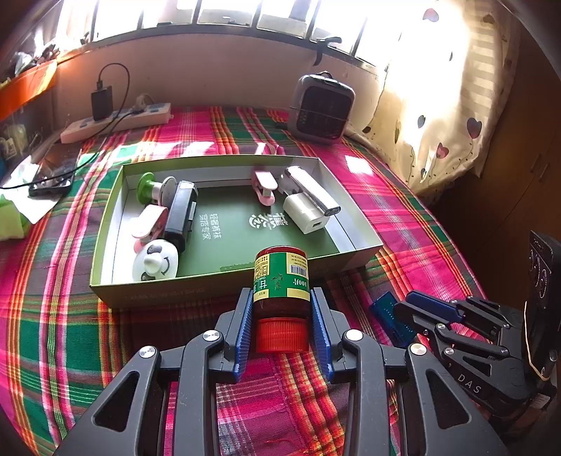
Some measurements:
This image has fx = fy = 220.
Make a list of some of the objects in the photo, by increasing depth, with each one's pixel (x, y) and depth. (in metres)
- white smiley face toy: [158, 259], 0.135 m
- pink stapler: [146, 228], 0.149 m
- green suction cup: [146, 183], 0.180 m
- green cardboard box: [230, 226], 0.205 m
- white power adapter: [309, 218], 0.209 m
- pink stapler: [264, 183], 0.220 m
- white power adapter: [141, 104], 0.314 m
- black portable heater: [321, 106], 0.345 m

